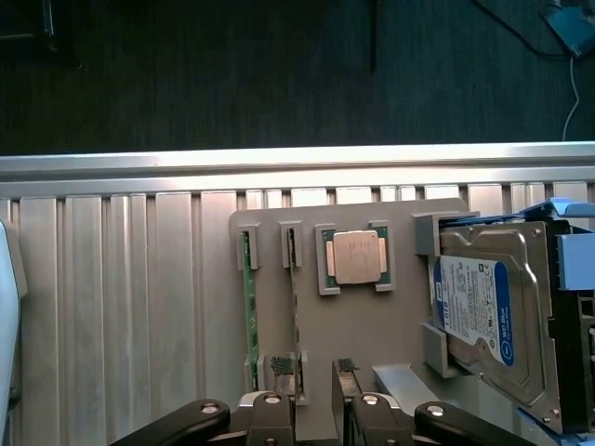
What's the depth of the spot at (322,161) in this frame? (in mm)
It's about 327 millimeters away.
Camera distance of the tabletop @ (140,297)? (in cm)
It's 31.9 centimeters away.
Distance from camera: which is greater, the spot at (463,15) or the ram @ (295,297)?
The spot at (463,15) sits farther back.
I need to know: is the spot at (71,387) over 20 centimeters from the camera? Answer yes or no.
yes
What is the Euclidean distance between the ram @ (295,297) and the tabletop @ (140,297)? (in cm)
13.6 centimeters or so.
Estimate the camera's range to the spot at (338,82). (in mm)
I'd say 1190 millimeters.
